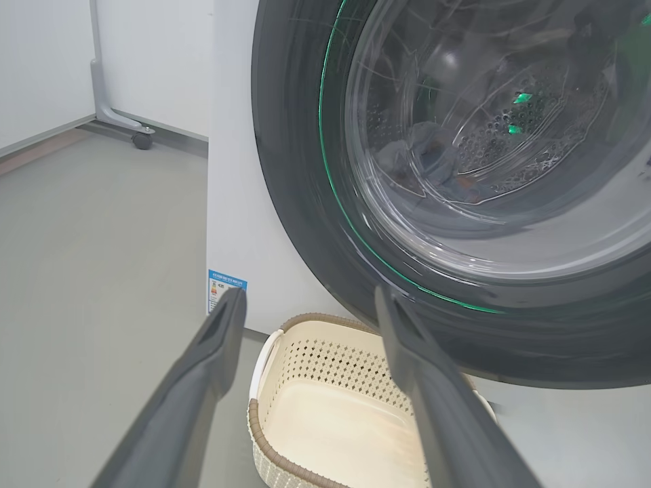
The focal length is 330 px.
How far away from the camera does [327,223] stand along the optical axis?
305mm

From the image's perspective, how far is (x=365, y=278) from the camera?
318mm

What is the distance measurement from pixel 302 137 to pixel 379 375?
30.6 centimetres

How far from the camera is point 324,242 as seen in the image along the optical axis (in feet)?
1.018

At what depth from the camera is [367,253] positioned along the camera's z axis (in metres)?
0.312

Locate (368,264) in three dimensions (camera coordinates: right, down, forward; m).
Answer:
(0.040, 0.019, 0.313)

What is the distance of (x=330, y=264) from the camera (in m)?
0.316

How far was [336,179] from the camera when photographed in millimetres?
293

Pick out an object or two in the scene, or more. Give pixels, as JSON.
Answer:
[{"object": "basket", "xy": [271, 413]}]

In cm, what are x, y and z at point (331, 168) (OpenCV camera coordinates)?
(0.6, -6.6, 28.9)

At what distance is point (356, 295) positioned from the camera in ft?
1.063

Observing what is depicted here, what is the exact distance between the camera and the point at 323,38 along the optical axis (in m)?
0.235
